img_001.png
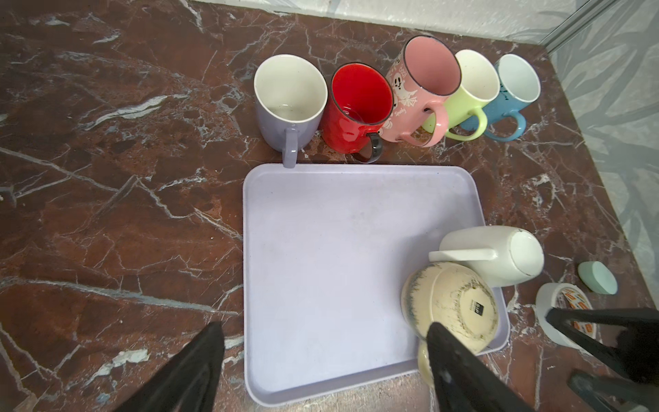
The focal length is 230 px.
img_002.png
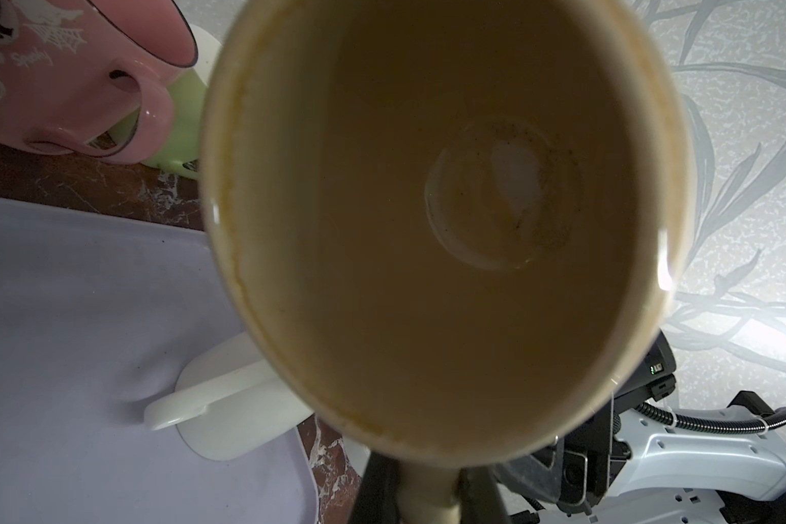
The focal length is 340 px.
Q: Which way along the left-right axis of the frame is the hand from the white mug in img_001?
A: Left.
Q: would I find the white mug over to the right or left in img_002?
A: Left.
